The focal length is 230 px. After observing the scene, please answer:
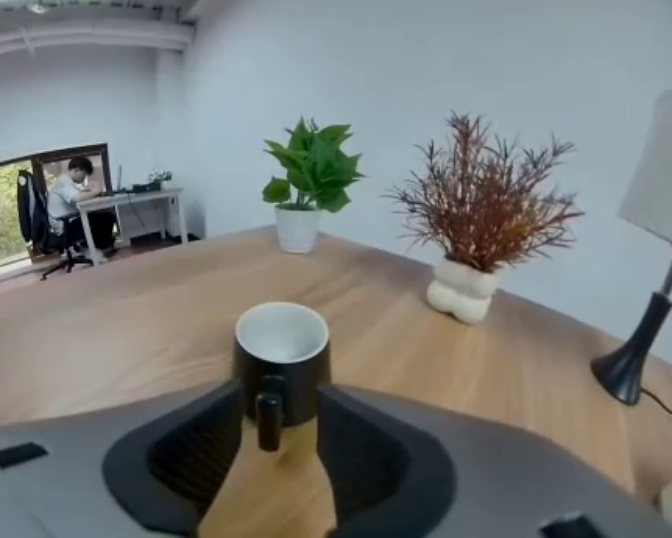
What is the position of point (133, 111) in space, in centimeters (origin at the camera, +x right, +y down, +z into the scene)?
(-255.1, -216.2, 202.0)

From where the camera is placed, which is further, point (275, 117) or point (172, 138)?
point (172, 138)

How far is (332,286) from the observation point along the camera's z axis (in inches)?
15.85

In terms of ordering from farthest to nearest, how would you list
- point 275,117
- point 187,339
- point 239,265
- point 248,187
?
point 248,187 → point 275,117 → point 239,265 → point 187,339

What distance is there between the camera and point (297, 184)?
0.47m

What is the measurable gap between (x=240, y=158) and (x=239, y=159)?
3.2 centimetres

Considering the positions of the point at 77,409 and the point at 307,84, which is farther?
the point at 307,84

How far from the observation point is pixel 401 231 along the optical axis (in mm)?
1144

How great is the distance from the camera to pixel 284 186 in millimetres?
476

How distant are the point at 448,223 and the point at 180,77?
367.0 cm

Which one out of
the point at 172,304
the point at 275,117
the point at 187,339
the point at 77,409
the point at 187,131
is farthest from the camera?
the point at 187,131

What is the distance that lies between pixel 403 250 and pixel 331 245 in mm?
660

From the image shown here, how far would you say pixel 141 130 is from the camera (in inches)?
86.77

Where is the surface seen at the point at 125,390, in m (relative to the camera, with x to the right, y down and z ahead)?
(-0.187, 0.116, 0.147)

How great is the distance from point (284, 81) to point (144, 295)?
5.312ft

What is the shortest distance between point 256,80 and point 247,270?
5.852ft

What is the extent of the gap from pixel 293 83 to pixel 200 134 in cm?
148.9

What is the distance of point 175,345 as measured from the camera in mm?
216

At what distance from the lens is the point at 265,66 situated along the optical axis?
132.7 cm

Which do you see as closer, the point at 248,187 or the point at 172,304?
the point at 172,304

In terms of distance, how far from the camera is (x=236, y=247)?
1.702ft

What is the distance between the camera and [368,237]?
1.26 meters

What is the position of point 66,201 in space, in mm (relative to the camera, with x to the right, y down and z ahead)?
(-2856, -768, 1455)
